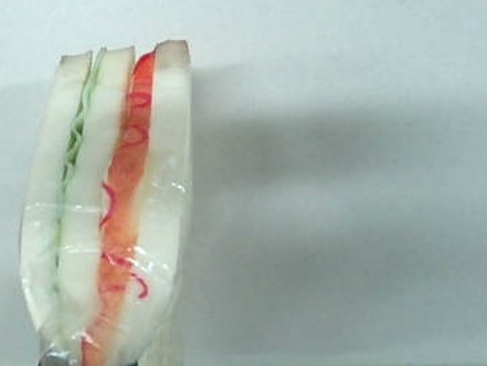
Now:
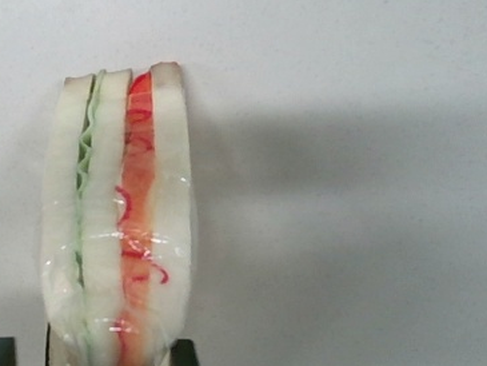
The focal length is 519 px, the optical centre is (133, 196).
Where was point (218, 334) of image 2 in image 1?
[216, 266]
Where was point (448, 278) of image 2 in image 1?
[419, 213]
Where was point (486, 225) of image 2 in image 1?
[452, 165]
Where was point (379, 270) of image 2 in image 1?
[358, 207]
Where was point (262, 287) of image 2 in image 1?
[255, 223]
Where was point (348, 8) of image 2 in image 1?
out of view
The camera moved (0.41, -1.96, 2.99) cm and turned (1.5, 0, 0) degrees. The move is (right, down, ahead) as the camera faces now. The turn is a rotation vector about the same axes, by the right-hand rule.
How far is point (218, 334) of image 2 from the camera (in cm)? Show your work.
Match in image 1: (216, 266)
Lens distortion: small
Corrected for the turn = (216, 266) rotated by (-1.5, 0, 0) degrees = (216, 280)
Parallax in y = 280 - 334 = -54 px
Pixels from centre = 280 - 196 = 84 px
Depth = (focal length · move down - pixels from centre · move ahead) / parallax = (519 · (-1.96) - 84 · 2.99) / (-54) = (-1017.24 - 251.16) / (-54) = -1268.4 / (-54) = 23.5 cm
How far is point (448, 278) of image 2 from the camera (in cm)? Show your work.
Match in image 1: (419, 213)
Lens distortion: small
Corrected for the turn = (419, 213) rotated by (-1.5, 0, 0) degrees = (419, 227)
Parallax in y = 227 - 278 = -51 px
Pixels from centre = 227 - 196 = 31 px
Depth = (focal length · move down - pixels from centre · move ahead) / parallax = (519 · (-1.96) - 31 · 2.99) / (-51) = (-1017.24 - 92.69) / (-51) = -1109.93 / (-51) = 21.8 cm
